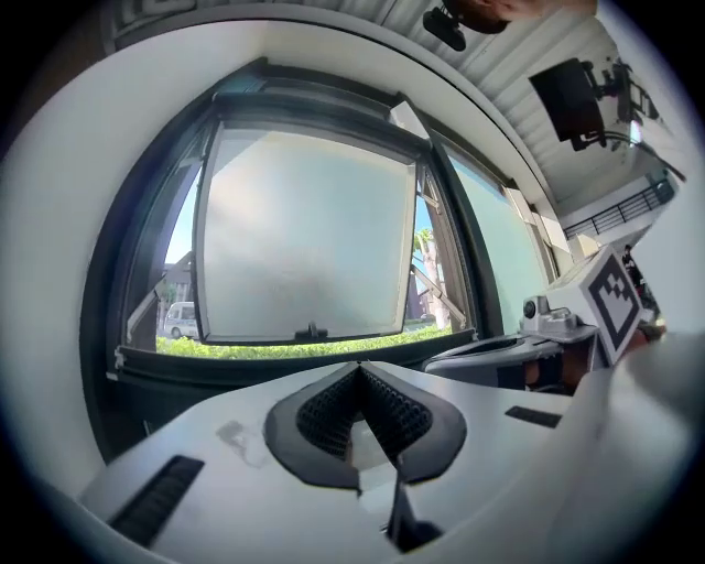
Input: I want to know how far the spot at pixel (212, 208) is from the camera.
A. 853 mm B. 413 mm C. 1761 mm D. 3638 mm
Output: B
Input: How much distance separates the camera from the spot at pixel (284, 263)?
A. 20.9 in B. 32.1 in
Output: A
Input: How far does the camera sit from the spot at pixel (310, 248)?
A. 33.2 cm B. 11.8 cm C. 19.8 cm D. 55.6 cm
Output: D
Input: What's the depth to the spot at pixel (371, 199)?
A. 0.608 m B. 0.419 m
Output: A
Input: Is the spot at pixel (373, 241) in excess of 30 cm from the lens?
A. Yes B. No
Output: A
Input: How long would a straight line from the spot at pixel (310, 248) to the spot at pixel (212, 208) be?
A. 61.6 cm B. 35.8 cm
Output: B
